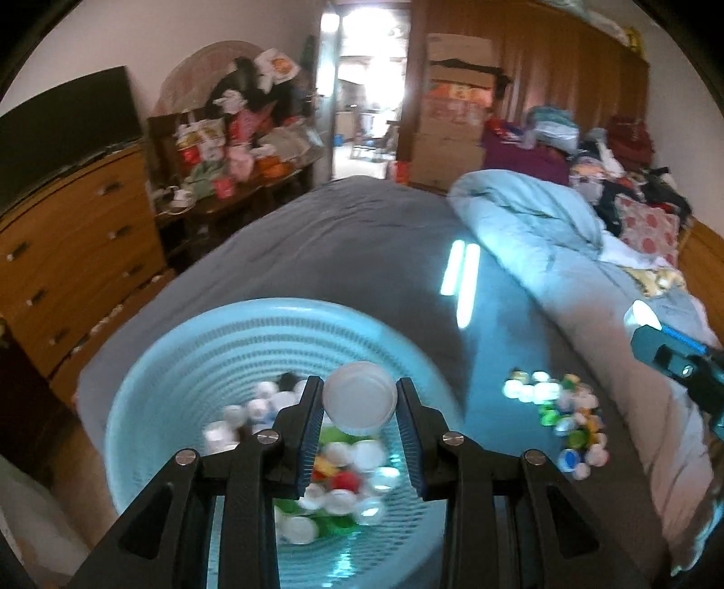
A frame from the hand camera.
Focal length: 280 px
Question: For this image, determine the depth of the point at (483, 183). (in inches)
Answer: The depth is 32.7 inches.

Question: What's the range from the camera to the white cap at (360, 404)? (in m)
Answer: I'd estimate 0.111 meters.

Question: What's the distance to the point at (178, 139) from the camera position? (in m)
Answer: Approximately 0.984 meters.

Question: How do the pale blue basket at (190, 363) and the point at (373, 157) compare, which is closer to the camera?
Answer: Pretty sure it's the pale blue basket at (190, 363).

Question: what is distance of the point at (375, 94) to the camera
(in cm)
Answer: It's about 369.3 centimeters away.

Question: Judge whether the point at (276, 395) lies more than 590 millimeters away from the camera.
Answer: nope

